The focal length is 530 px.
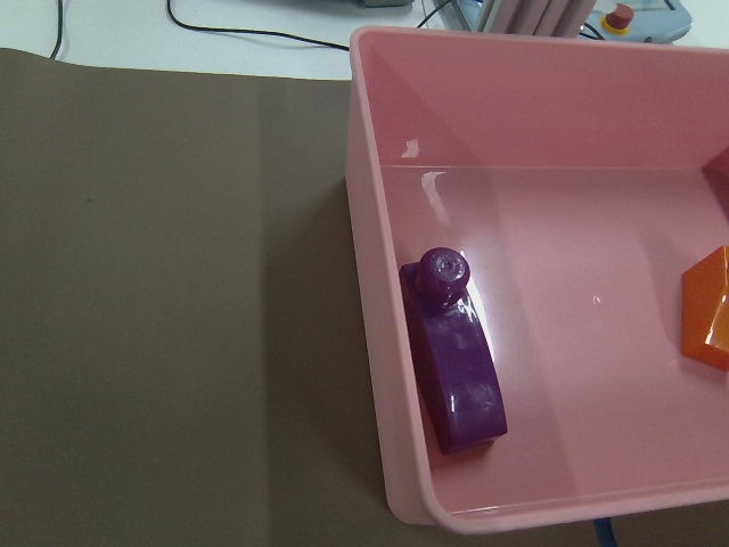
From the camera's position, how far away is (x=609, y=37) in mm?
609

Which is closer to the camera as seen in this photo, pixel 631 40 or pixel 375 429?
pixel 375 429

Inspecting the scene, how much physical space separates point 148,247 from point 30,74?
0.541ft

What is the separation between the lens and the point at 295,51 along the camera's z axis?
0.572 meters

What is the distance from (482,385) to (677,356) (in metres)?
0.147

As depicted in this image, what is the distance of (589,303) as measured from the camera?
33.5 centimetres

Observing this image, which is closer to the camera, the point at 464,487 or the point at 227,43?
the point at 464,487

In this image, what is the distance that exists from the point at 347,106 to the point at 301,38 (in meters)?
0.241

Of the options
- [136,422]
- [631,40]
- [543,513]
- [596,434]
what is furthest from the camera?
[631,40]

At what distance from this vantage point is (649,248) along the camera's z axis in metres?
0.364

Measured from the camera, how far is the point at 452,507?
0.867 feet

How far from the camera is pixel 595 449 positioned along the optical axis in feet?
0.946

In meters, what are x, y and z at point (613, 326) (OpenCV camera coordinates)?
(0.154, 0.031, 0.329)

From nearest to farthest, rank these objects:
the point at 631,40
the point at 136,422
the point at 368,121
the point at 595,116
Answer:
the point at 368,121 → the point at 136,422 → the point at 595,116 → the point at 631,40

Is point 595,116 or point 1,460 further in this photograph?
point 595,116

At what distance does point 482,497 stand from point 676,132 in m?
0.287

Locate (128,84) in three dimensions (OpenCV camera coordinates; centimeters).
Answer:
(-16.6, -13.4, 37.1)

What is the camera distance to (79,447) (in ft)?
0.841

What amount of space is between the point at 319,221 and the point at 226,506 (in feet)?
0.567

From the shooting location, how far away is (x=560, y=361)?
312mm

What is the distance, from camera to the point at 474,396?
0.262 m

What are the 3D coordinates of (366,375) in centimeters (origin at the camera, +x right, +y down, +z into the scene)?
(0.1, 5.5, 29.4)

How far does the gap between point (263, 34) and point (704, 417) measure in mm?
536
